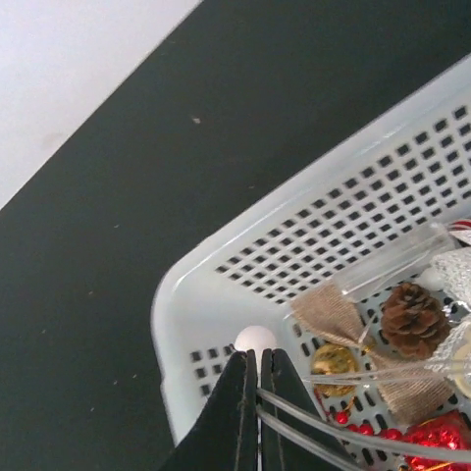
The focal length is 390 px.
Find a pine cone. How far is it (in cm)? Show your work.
Location: (415, 318)
Edges: (393, 346), (433, 296)
Apparent span = √((433 - 393)² + (346 - 296)²) = 64 px
Physical span ≈ 4.0 cm
Distance = focal length × physical span / apparent span = 390 × 4.0 / 64 = 24.4 cm
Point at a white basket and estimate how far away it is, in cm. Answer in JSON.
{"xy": [233, 285], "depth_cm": 25.7}
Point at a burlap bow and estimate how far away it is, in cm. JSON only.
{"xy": [330, 314], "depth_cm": 27.2}
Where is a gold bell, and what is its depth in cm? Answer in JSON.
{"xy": [335, 362], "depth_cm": 26.7}
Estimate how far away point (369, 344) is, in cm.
25.6
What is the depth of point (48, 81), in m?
0.460
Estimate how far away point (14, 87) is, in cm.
44.8
